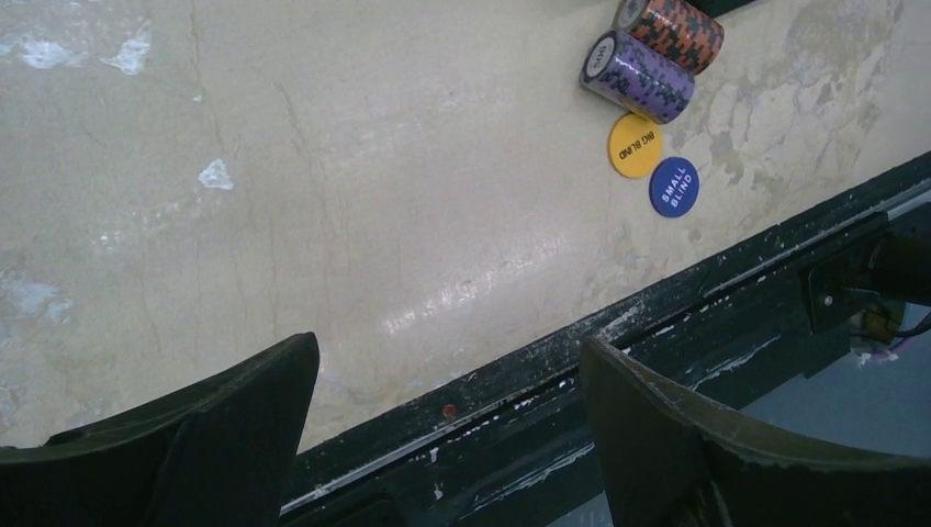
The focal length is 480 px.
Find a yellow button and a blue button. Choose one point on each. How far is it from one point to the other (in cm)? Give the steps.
Yellow button: pixel (635, 139), depth ~ 35.4 cm
Blue button: pixel (673, 181), depth ~ 37.4 cm
Offset across the image ~ 4.7 cm
Depth offset = 37.4 - 35.4 = 2.0 cm
Total distance = sqrt(offset across the image**2 + depth offset**2) = sqrt(4.7**2 + 2.0**2) = 5.1 cm
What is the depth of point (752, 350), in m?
0.434
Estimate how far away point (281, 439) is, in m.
0.118
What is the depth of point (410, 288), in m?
0.317
